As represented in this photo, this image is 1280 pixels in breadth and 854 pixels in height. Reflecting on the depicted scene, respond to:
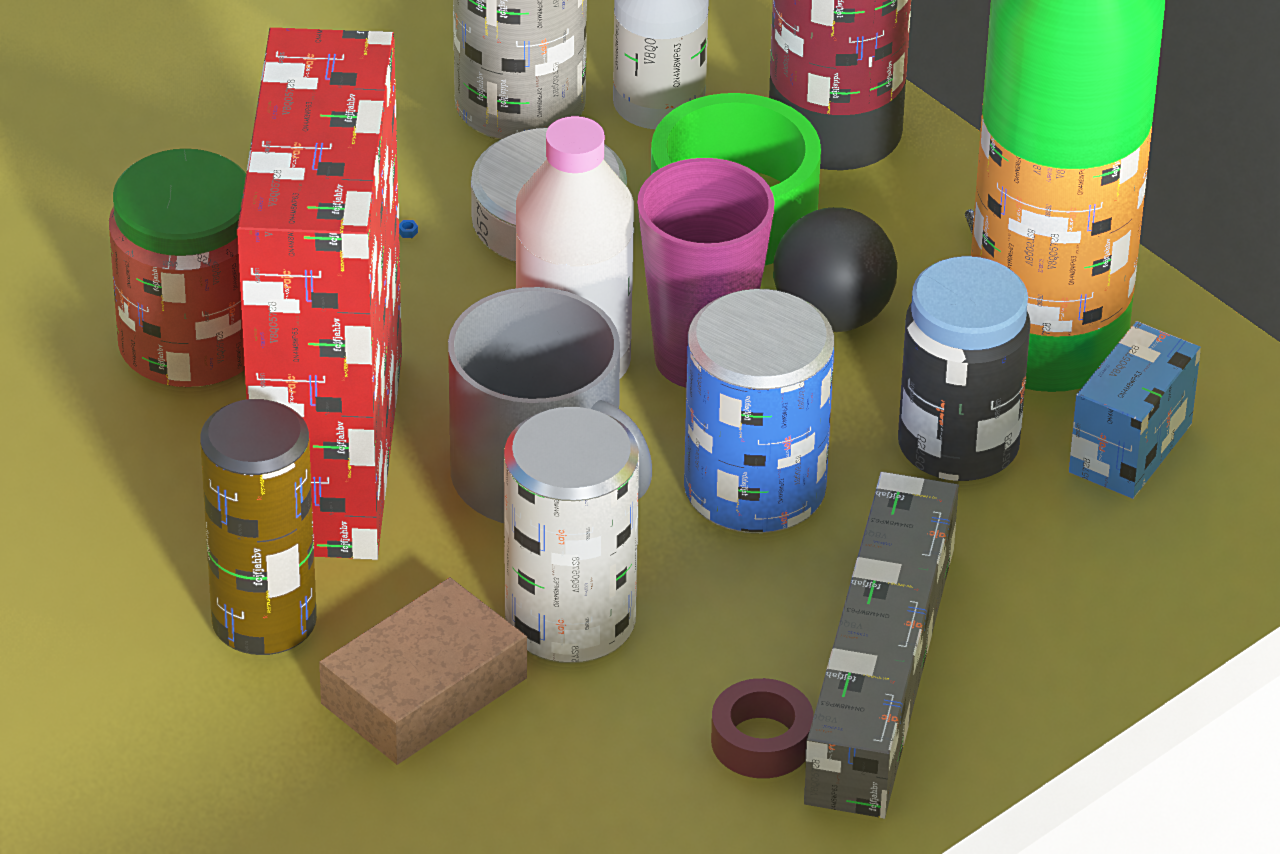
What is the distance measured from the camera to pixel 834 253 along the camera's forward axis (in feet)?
8.813

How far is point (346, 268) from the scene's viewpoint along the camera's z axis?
97.01 inches

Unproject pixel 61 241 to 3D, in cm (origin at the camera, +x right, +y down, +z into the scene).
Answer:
(-31.6, -10.1, 277.7)

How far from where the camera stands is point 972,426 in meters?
2.614

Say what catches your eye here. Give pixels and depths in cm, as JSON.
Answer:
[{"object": "box", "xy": [327, 267], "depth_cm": 246.4}, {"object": "can", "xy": [259, 526], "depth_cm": 248.3}]

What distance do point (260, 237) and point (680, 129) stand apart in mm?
402

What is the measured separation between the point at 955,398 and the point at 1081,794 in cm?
52.4

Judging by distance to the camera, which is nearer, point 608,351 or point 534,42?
point 608,351

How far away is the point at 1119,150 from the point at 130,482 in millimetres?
539

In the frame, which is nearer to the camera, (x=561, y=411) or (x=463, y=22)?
(x=561, y=411)

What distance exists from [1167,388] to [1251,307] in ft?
3.452

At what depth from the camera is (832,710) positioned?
246.2 centimetres

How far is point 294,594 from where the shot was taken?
252.4 centimetres

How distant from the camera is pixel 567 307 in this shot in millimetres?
2624

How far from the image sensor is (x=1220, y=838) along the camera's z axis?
220.2cm

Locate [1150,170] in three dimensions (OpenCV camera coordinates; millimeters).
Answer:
(379, -190, 3767)

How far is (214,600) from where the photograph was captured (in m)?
2.537

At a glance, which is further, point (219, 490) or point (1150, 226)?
point (1150, 226)
